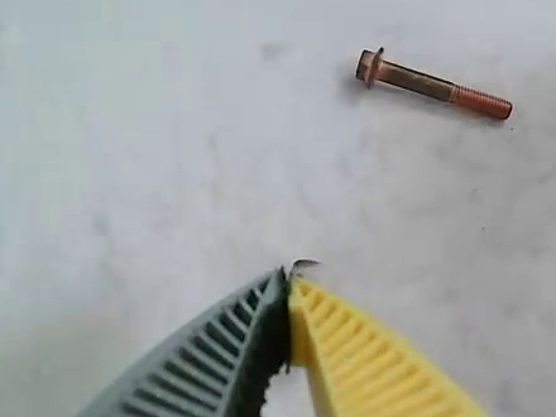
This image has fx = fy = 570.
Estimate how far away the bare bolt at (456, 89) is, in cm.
25.1
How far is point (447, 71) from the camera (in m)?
0.269
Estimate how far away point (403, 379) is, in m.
0.094
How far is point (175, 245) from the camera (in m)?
0.217
